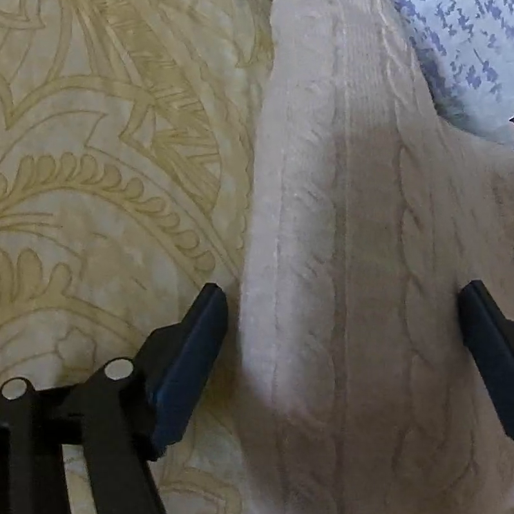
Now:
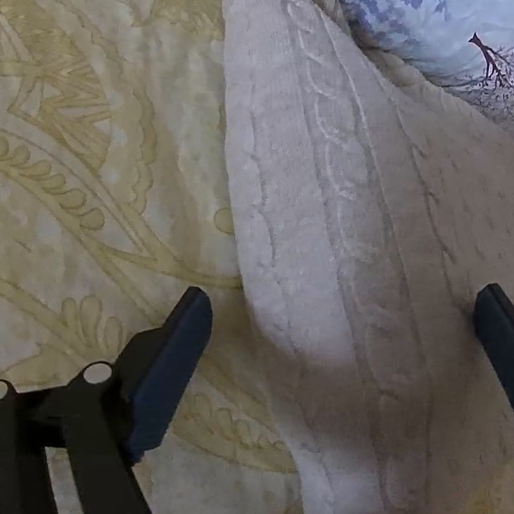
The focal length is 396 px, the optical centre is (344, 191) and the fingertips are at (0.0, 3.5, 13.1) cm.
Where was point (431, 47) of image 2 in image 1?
[478, 122]
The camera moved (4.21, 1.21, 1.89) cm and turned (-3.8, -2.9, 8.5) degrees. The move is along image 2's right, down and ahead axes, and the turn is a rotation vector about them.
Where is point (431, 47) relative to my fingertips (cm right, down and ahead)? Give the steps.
In image 1: (478, 122)
Lens distortion: large, but it has little effect on this depth
Without the rotation = (478, 122) rotated by (3.8, 2.9, -8.5) degrees = (489, 72)
Parallax in x = 489 - 431 = 58 px
Pixels from centre = 489 - 344 = 145 px
Depth = (focal length · move right - pixels from centre · move ahead) / parallax = (396 · 4.21 - 145 · 1.89) / 58 = (1667.16 - 274.05) / 58 = 1393.11 / 58 = 24.0 cm
Right of the camera ≈ 5.7 cm
Down from the camera ≈ -9.3 cm
From the fingertips = (right, down, depth) - fingertips = (5.7, -9.3, 24.0) - (0.0, 3.5, 13.1) = (5.7, -12.8, 10.9) cm
Between the fingers? no
